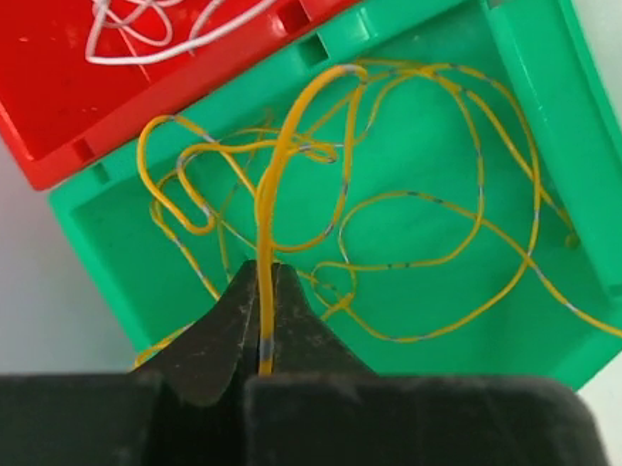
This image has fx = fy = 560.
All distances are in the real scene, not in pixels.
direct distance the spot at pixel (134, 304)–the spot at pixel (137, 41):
110 mm
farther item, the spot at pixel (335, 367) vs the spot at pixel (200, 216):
the spot at pixel (200, 216)
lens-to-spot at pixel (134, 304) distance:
209 mm
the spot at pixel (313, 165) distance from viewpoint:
233 mm
